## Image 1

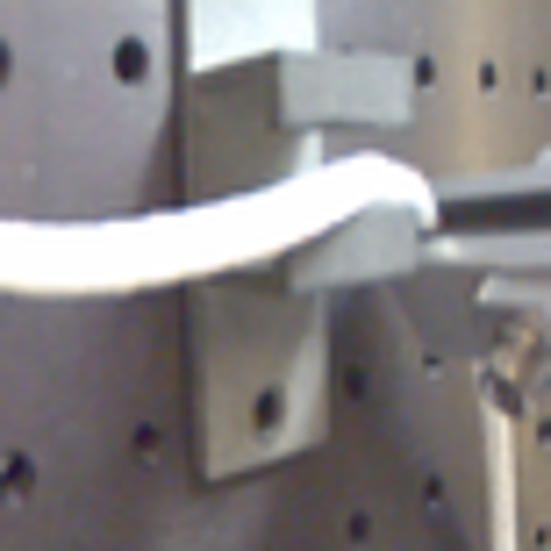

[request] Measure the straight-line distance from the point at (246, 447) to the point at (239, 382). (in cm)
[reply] 0.9 centimeters
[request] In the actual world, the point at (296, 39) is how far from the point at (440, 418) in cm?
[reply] 7.7 centimeters
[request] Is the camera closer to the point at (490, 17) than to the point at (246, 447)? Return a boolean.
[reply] False
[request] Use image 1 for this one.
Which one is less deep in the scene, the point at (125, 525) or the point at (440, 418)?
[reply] The point at (125, 525)
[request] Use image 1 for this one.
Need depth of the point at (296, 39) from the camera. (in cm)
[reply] 14.1 centimeters
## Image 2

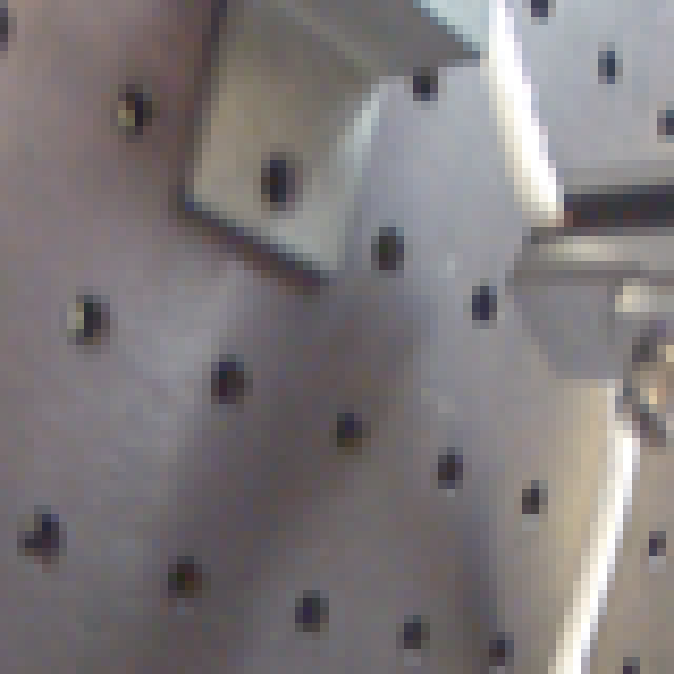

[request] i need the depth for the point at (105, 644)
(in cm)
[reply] 12.9 centimeters
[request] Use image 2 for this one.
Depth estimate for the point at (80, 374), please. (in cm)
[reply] 12.4 centimeters
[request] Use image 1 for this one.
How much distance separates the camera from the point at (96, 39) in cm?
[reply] 11.9 centimeters
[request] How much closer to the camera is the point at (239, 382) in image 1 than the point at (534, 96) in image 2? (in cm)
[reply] 3.9 centimeters
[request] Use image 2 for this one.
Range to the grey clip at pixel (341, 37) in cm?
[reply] 13.9 centimeters
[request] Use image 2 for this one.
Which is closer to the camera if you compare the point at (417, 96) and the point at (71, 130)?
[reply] The point at (71, 130)
